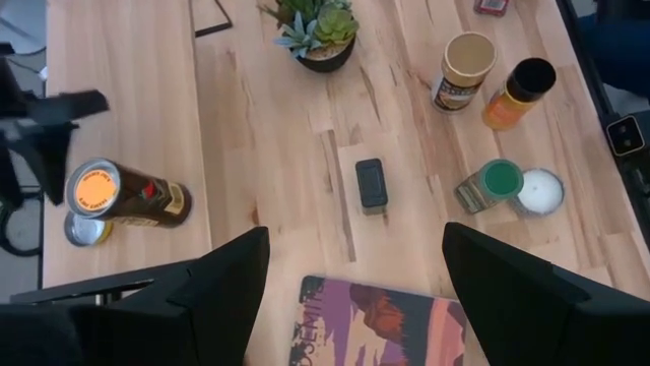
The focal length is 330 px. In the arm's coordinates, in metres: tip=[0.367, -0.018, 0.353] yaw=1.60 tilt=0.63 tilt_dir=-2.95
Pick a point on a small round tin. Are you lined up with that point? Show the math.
Small round tin: pixel (86, 230)
Going straight down, the gripper lands at: (367, 271)
Error right in the image: about -0.293 m
Error up in the image: about 0.040 m
Image right, in the arm's axes = (cos(yaw), sin(yaw)) = (cos(1.60), sin(1.60)) = (-0.029, 1.000)
Image up, in the arm's axes = (-sin(yaw), cos(yaw)) = (-1.000, -0.029)
Move = error right * image right + error up * image up = -0.293 * (-0.029, 1.000) + 0.040 * (-1.000, -0.029) = (-0.032, -0.294) m
New position = tip + move = (0.367, -0.018) + (-0.032, -0.294) = (0.335, -0.312) m
Length of the move = sqrt((-0.032)^2 + (-0.294)^2) = 0.296 m
Lined up (within 0.02 m)? 0.296 >= 0.02, so no
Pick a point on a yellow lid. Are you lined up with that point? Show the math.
Yellow lid: pixel (95, 189)
Going straight down, the gripper lands at: (367, 271)
Error right in the image: about -0.202 m
Error up in the image: about 0.056 m
Image right, in the arm's axes = (cos(yaw), sin(yaw)) = (cos(1.60), sin(1.60)) = (-0.029, 1.000)
Image up, in the arm's axes = (-sin(yaw), cos(yaw)) = (-1.000, -0.029)
Move = error right * image right + error up * image up = -0.202 * (-0.029, 1.000) + 0.056 * (-1.000, -0.029) = (-0.050, -0.204) m
New position = tip + move = (0.367, -0.018) + (-0.050, -0.204) = (0.317, -0.222) m
Length of the move = sqrt((-0.050)^2 + (-0.204)^2) = 0.210 m
Lined up (within 0.02 m)? 0.210 >= 0.02, so no
